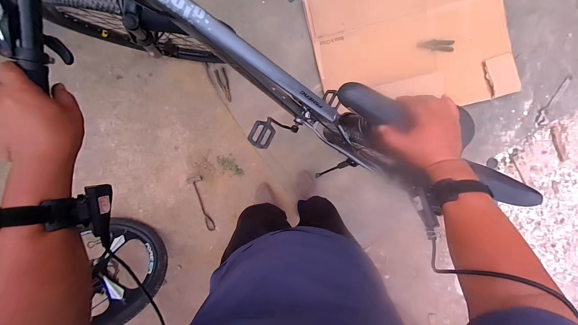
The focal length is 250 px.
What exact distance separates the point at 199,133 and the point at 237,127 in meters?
0.19

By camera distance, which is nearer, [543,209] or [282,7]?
[282,7]

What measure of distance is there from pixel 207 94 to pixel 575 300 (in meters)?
2.31

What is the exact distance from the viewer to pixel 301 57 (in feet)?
3.96

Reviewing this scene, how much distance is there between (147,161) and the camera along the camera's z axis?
4.019 ft

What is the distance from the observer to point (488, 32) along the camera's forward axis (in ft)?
3.81

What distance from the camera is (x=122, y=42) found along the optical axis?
1.03 meters

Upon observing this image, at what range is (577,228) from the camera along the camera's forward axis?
1344 mm

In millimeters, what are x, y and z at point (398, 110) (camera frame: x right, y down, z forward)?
(188, -89, 420)

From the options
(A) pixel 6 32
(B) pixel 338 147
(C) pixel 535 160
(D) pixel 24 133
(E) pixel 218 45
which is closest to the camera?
(A) pixel 6 32

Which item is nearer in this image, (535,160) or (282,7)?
(282,7)

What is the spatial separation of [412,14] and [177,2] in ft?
3.72

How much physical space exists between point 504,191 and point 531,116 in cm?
108.8

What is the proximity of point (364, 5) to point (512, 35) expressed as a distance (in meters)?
0.80

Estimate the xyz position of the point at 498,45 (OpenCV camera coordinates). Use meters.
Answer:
(1.000, -0.556, 1.170)

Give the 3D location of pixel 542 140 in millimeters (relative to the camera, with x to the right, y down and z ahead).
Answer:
(1342, -114, 1299)

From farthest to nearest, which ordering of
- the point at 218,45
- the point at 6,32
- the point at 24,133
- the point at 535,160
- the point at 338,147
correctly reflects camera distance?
1. the point at 535,160
2. the point at 338,147
3. the point at 218,45
4. the point at 24,133
5. the point at 6,32

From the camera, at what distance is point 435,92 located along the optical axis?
4.167 ft

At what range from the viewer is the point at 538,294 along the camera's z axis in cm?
25.9

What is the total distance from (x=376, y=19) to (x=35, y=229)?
4.419 ft

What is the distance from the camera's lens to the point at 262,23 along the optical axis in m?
1.17

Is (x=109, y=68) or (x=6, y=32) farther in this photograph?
(x=109, y=68)

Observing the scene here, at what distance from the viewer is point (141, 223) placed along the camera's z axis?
1257mm
